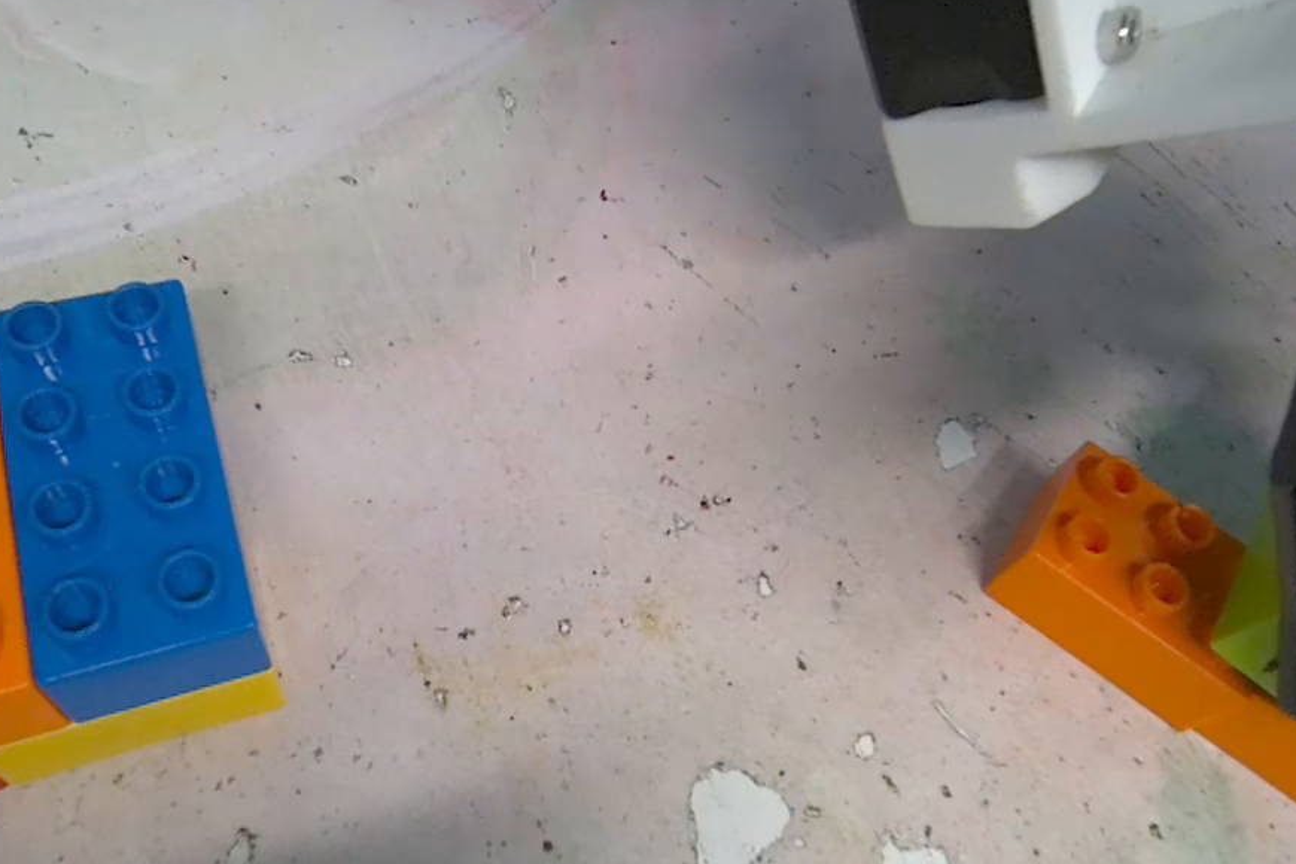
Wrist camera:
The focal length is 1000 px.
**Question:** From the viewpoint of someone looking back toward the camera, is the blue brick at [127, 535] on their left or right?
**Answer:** right

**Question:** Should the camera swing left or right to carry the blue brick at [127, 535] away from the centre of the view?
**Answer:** right

